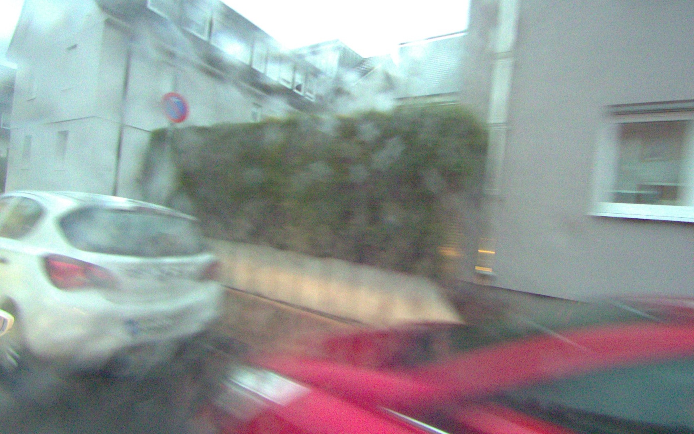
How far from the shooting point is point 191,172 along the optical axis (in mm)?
6629

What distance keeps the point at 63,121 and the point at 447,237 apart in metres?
13.4

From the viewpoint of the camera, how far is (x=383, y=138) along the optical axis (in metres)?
4.47

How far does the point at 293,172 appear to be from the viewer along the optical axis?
526cm

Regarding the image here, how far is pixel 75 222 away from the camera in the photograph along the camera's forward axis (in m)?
2.88

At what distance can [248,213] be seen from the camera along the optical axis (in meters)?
5.86

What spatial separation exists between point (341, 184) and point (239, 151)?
210 centimetres

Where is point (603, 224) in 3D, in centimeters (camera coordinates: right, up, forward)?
(310, 3, 433)

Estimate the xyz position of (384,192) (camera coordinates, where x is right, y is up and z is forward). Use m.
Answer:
(0.45, 0.42, 4.49)

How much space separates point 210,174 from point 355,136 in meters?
3.03

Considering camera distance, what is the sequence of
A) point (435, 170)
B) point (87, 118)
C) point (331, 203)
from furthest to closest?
point (87, 118), point (331, 203), point (435, 170)

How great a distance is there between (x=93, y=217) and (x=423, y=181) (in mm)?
3314

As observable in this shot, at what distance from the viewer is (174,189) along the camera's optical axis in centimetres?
691

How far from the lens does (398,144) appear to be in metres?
4.40

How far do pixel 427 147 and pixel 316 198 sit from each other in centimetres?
169

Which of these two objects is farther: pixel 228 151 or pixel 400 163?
pixel 228 151

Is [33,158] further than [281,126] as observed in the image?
Yes

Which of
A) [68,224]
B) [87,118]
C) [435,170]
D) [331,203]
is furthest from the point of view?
[87,118]

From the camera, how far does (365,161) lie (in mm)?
4610

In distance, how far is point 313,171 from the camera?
16.6 feet

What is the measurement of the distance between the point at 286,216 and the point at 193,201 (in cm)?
224

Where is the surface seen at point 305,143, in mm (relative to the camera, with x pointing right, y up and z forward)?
(-621, 1149, 5131)
